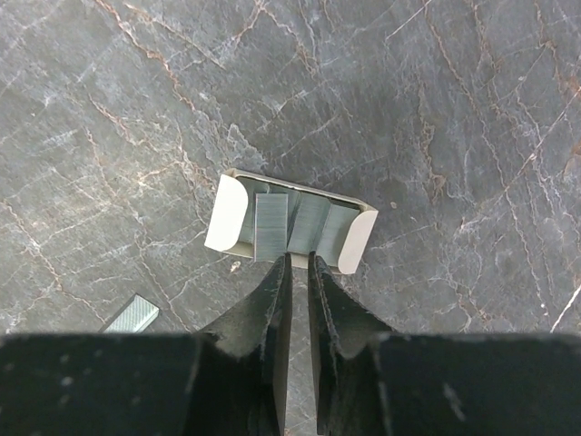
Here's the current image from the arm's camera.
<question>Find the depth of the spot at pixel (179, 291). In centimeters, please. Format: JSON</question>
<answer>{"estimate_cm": 17}</answer>
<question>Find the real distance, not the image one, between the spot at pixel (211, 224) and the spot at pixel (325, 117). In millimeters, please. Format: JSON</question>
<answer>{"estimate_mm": 60}</answer>
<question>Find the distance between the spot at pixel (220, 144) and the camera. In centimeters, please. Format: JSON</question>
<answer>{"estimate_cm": 15}</answer>
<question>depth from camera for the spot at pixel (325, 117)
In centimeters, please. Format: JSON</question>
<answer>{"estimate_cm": 15}</answer>
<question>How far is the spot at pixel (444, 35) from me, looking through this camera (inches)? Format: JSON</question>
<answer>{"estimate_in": 6}</answer>
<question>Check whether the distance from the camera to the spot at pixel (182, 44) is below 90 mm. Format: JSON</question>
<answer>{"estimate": false}</answer>
